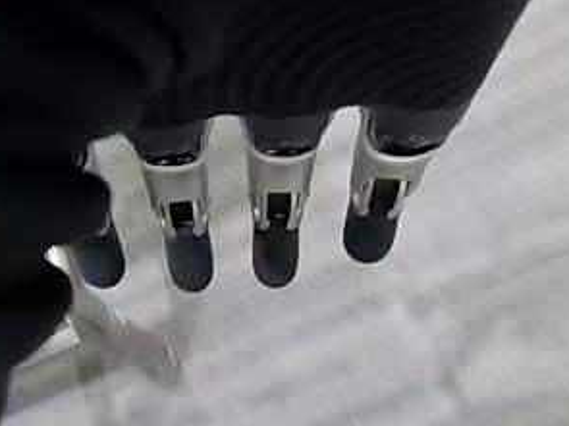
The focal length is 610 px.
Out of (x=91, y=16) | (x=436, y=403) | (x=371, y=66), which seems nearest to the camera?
(x=91, y=16)

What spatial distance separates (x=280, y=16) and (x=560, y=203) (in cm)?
62.4

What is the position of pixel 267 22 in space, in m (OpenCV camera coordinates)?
(-0.003, -0.023, 0.083)

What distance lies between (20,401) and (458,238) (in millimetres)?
533

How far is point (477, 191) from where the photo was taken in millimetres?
665

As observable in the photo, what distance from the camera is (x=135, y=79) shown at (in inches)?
2.74

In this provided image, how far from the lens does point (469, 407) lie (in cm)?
58.4

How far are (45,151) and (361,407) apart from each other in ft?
1.922

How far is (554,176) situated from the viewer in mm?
656

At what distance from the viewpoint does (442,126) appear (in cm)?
12.6

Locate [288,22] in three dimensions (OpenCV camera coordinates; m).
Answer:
(0.000, -0.023, 0.084)

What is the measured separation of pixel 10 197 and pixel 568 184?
666 millimetres

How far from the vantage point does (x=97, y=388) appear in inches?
26.02

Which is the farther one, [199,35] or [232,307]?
[232,307]

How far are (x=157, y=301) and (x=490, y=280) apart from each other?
0.357 metres

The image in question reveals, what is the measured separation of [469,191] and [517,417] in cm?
23.3

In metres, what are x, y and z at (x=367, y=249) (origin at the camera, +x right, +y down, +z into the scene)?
(0.024, 0.011, 0.182)

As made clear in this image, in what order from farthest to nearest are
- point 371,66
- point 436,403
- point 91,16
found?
point 436,403 → point 371,66 → point 91,16

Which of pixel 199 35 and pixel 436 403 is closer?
pixel 199 35

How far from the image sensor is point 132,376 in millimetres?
657

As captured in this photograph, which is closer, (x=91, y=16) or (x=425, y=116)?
(x=91, y=16)

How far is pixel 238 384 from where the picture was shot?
0.631 meters

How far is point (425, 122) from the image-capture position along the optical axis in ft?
0.404
